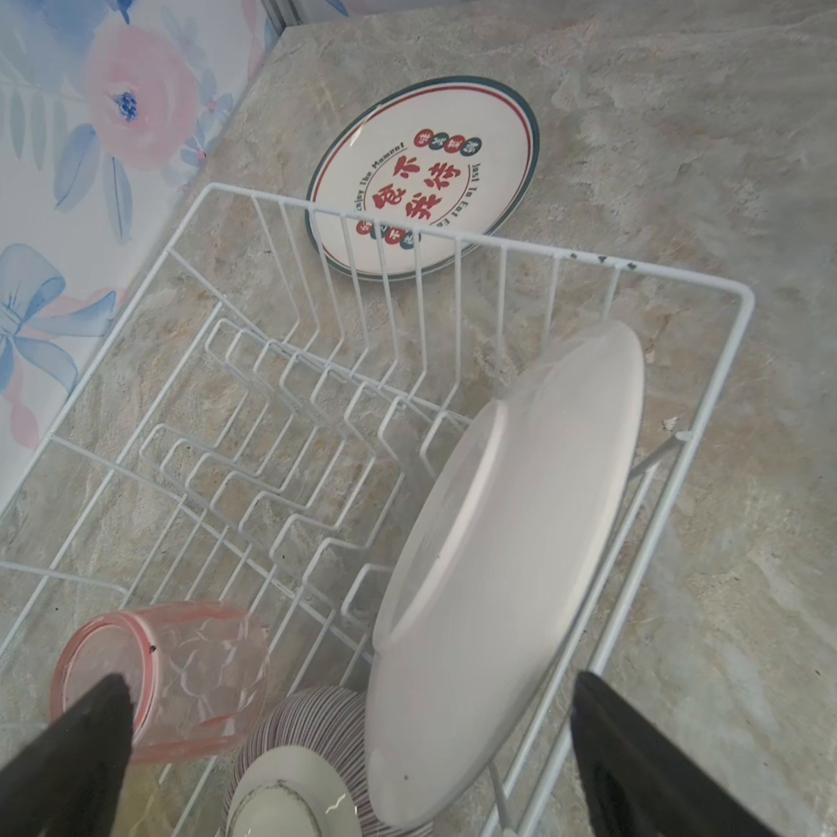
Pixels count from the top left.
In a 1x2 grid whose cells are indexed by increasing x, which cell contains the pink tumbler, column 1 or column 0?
column 0

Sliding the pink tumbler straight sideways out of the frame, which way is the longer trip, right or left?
right

